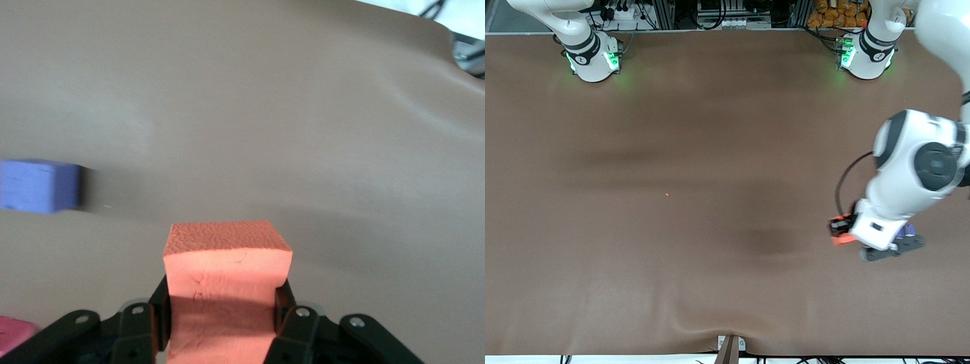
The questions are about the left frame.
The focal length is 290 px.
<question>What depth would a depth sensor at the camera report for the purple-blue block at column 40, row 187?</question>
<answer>34.5 cm</answer>
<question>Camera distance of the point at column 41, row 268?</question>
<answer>41.4 cm</answer>
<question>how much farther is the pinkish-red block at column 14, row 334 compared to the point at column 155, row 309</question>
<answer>27.6 cm</answer>
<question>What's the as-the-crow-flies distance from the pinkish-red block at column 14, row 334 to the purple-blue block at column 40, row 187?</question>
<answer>22.0 cm</answer>
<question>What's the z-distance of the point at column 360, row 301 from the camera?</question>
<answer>43.9 cm</answer>
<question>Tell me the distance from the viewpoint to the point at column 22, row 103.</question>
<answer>38.9 cm</answer>
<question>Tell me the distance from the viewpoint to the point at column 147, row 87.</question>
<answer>39.4 cm</answer>
